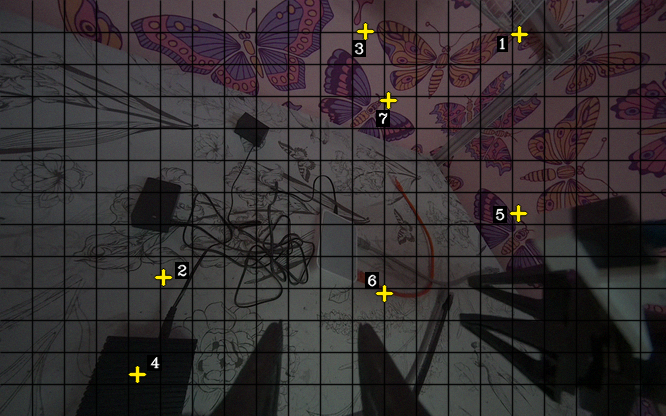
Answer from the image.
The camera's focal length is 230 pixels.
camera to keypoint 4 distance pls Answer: 7 in
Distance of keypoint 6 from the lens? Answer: 15 in
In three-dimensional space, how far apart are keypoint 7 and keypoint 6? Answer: 18 in
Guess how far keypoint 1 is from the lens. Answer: 23 in
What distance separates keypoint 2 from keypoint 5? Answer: 34 in
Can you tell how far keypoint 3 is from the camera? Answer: 19 in
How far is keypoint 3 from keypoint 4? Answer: 23 in
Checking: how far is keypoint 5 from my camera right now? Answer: 27 in
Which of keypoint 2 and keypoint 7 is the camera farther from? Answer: keypoint 7
